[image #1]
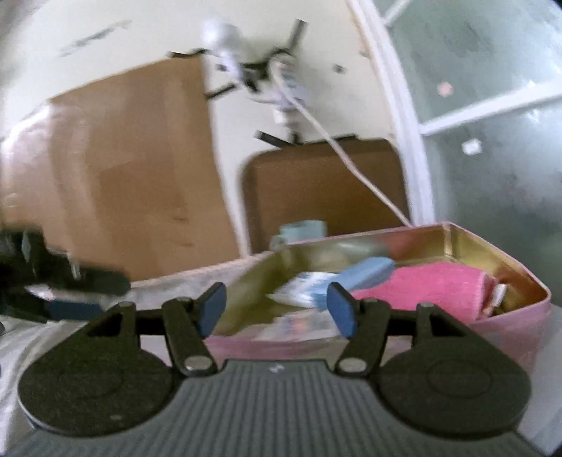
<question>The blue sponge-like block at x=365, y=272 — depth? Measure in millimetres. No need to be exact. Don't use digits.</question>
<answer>Three hundred twenty-nine millimetres</answer>
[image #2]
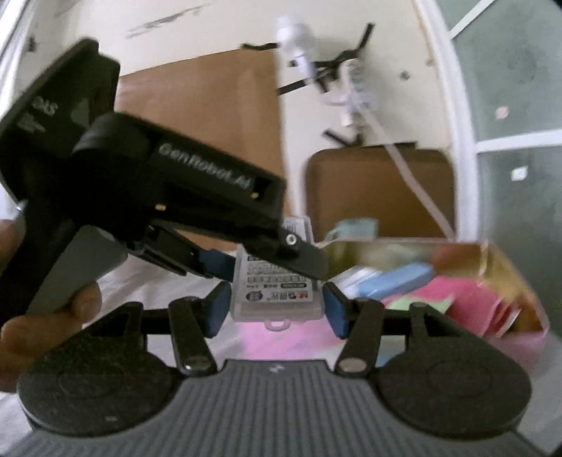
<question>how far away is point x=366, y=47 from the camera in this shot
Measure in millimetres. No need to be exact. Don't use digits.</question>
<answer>Four hundred eighty-six millimetres</answer>
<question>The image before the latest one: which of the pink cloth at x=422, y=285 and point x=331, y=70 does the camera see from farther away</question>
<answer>Point x=331, y=70</answer>
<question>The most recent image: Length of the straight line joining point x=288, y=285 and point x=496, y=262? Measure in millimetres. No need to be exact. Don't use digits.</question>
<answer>Three hundred eighty-four millimetres</answer>
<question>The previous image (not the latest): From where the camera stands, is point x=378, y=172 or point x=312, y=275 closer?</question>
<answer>Point x=312, y=275</answer>
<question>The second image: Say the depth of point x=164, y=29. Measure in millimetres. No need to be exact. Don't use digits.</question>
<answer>Five hundred three millimetres</answer>
